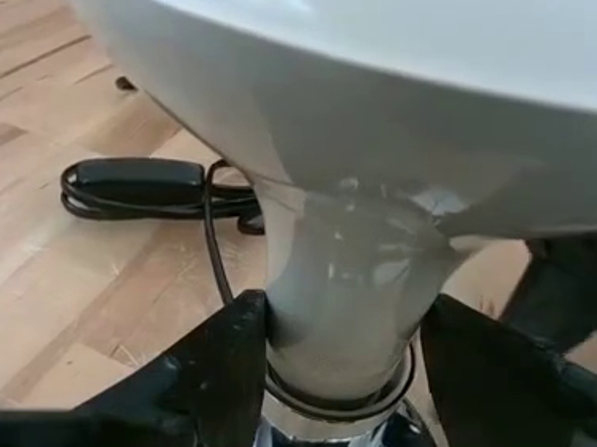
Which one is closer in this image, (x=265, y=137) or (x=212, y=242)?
(x=265, y=137)

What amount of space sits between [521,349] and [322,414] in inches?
1.60

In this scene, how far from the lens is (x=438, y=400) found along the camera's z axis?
0.09m

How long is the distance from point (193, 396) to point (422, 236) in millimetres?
34

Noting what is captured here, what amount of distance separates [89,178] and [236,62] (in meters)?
0.21

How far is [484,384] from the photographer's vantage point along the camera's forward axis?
74 mm

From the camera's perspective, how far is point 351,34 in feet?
0.14

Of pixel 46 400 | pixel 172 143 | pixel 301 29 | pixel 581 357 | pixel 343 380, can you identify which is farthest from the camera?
pixel 172 143

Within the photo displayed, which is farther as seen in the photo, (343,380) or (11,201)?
(11,201)

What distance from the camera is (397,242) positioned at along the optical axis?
0.207 ft

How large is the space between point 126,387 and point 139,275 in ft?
0.55

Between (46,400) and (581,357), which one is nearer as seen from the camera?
(46,400)

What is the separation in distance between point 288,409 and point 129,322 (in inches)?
4.91

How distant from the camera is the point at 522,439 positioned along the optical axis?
65 millimetres

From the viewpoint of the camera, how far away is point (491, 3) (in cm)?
4.3

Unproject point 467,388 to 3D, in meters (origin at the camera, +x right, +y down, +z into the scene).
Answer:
(0.026, 0.026, 0.080)

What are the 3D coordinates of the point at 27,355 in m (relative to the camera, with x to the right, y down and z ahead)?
(-0.099, 0.048, 0.184)

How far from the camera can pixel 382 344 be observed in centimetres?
8.4

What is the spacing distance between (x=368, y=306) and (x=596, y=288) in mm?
113

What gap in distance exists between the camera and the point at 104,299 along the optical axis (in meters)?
0.21

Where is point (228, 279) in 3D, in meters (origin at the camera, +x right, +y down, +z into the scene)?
(-0.032, 0.025, 0.234)

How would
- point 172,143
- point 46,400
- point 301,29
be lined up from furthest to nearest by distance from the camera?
point 172,143, point 46,400, point 301,29

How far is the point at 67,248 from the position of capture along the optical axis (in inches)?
8.95
